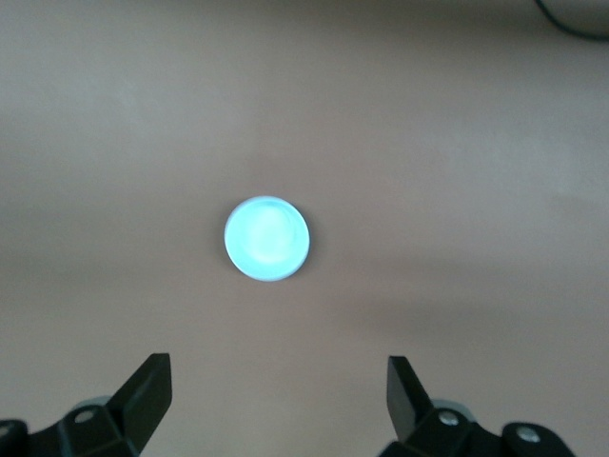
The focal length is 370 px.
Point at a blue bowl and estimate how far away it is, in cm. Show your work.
Position in the image: (267, 238)
Endpoints: (224, 238), (309, 238)
Span in pixels = 309 − 224 = 85 px
True span ≈ 12.5 cm
Depth = focal length × true span ÷ span in pixels = 370 × 12.5 ÷ 85 = 54.4 cm
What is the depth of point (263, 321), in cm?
59.1
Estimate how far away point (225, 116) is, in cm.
53.7
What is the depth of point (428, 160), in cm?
55.2
